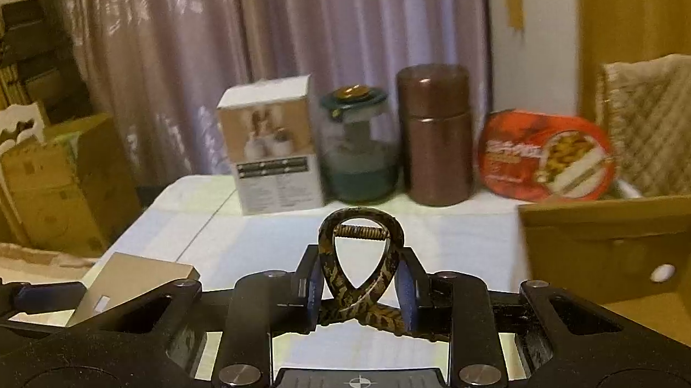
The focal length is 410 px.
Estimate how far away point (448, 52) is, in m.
1.435
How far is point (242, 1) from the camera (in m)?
1.358
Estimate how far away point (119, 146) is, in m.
1.182
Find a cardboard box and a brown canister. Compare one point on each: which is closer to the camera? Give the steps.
Cardboard box: at (72, 188), depth ≈ 98.6 cm
Brown canister: at (431, 92), depth ≈ 54.1 cm
Comparison: 54.1 < 98.6
Closer to the camera: brown canister
